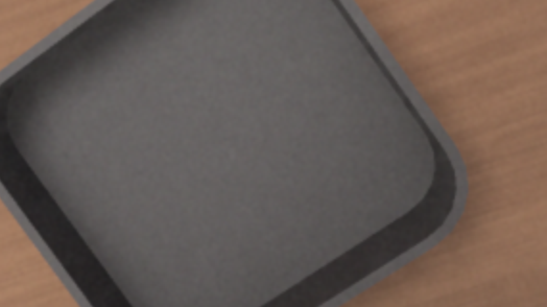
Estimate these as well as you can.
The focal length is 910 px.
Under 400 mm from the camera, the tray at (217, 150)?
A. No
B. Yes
B
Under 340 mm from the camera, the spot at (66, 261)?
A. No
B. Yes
B
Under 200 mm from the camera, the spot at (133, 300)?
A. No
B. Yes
A
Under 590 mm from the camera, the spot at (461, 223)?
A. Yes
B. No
A
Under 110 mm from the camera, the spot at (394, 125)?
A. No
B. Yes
A
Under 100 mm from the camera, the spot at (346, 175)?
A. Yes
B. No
B
